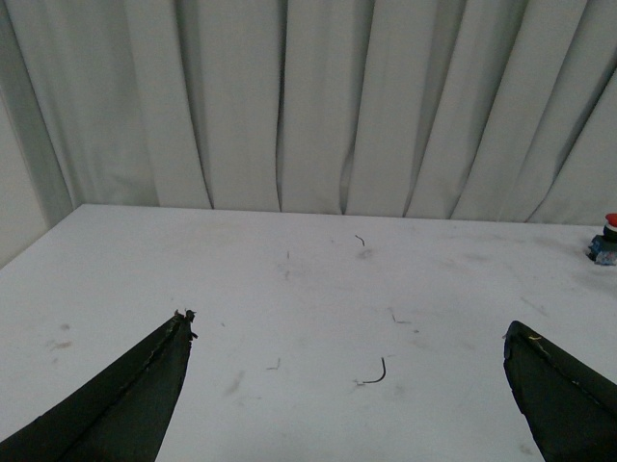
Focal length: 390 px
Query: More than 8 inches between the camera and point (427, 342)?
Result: Yes.
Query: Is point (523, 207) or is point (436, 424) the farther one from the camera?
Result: Point (523, 207).
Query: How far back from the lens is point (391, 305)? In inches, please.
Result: 19.7 inches.
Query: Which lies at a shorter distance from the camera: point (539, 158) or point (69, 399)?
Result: Point (69, 399).
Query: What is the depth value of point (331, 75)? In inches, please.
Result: 21.8 inches.
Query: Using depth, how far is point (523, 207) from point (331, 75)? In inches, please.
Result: 16.3 inches.
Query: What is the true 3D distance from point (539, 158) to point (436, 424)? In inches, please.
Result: 18.6 inches.
